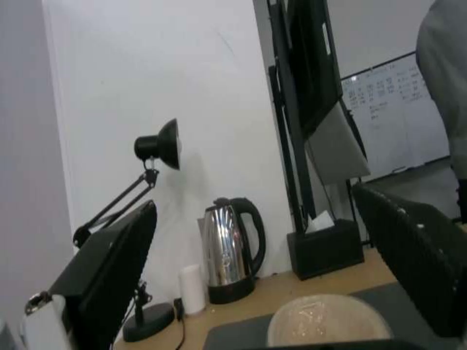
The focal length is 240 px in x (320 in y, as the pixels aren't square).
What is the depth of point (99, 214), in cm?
67.8
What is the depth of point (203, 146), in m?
0.87
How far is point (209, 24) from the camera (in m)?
0.88
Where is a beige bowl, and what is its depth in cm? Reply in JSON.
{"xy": [316, 319], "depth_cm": 38.4}
